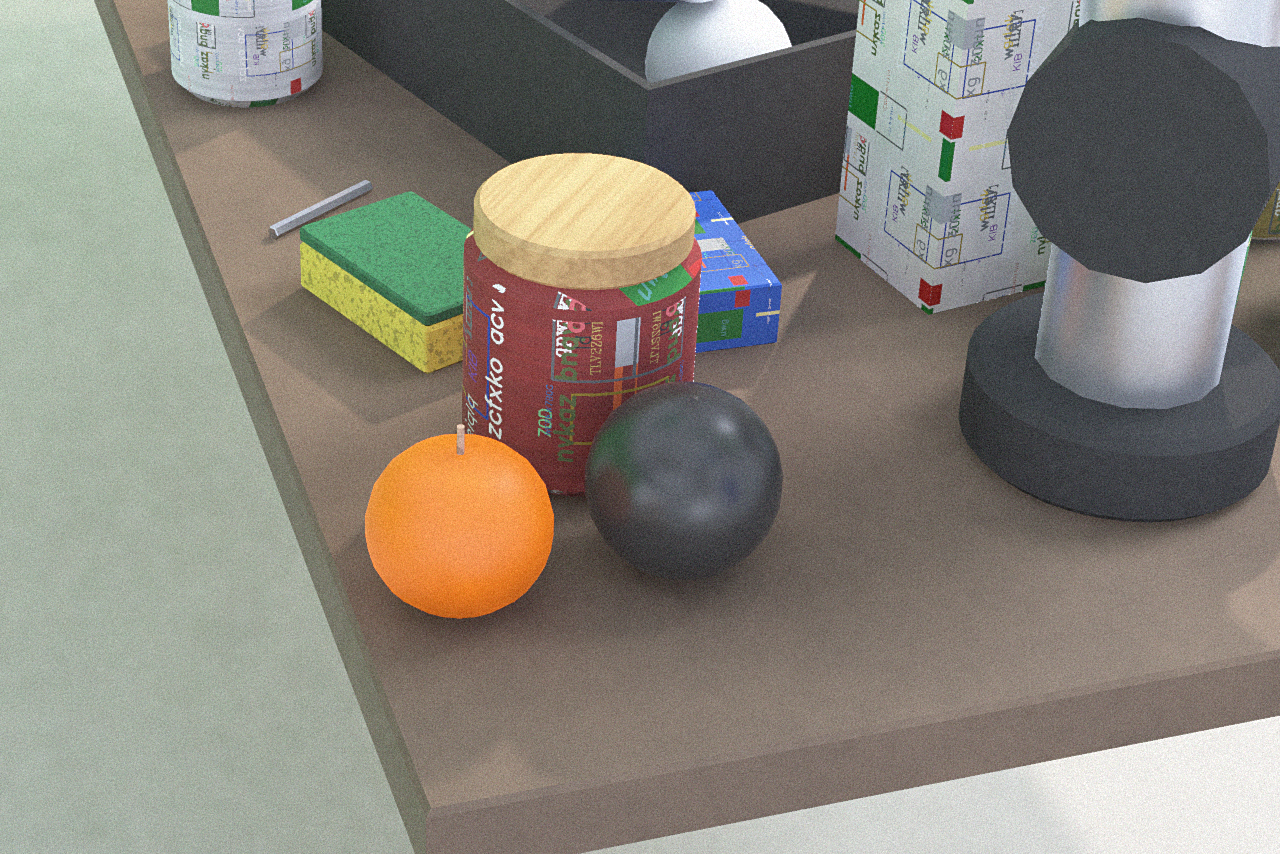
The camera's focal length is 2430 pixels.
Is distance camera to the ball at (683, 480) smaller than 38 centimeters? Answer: nope
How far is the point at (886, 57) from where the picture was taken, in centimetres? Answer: 97.1 centimeters
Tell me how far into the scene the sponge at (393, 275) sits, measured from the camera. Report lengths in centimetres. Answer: 93.7 centimeters
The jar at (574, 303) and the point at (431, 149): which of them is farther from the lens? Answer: the point at (431, 149)
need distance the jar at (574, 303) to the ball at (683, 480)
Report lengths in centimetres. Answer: 7.7 centimeters
